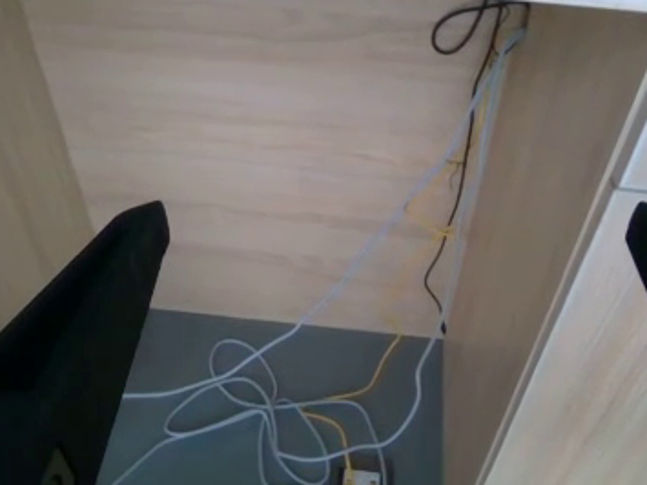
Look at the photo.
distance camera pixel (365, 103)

Pixel (365, 103) sits about 96.3cm away.

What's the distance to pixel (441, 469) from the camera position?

The camera is 110.8cm from pixel (441, 469).

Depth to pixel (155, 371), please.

About 126.6cm.

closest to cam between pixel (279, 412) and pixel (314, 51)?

Pixel (314, 51) is nearer.

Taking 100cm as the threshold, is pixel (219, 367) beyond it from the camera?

Yes

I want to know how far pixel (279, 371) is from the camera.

Its depth is about 125.3cm.

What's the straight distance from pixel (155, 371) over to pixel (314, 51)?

Roughly 72.9cm.

